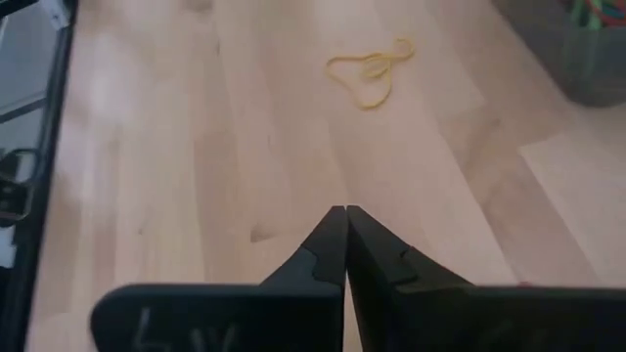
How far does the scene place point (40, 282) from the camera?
316 millimetres

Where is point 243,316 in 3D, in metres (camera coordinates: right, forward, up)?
(-0.007, 0.035, -0.016)

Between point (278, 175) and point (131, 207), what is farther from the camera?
point (131, 207)

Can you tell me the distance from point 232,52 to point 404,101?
0.713 feet

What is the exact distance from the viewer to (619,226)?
21.8 cm

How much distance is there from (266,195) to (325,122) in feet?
0.296

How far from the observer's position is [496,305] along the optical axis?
3.4cm

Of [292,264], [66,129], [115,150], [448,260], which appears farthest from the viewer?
[66,129]

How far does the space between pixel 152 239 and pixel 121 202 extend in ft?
0.204

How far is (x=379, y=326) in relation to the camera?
0.073 m

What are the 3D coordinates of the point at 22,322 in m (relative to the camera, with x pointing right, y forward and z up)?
(-0.276, 0.301, -0.141)

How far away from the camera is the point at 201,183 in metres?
0.317

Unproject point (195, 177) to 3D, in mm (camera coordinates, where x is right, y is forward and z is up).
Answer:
(-118, 322, -3)

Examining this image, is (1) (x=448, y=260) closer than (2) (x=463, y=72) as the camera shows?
Yes

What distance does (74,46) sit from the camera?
18.71 inches

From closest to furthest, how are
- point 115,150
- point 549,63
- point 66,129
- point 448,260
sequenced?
point 448,260 → point 549,63 → point 115,150 → point 66,129

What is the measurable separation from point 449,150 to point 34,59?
602 millimetres

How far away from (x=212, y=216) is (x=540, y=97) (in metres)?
0.309

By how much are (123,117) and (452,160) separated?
1.217ft

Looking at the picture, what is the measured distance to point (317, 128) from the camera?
31.0 centimetres

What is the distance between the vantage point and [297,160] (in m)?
0.301

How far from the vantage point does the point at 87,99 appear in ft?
1.366

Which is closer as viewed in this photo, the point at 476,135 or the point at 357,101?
the point at 476,135
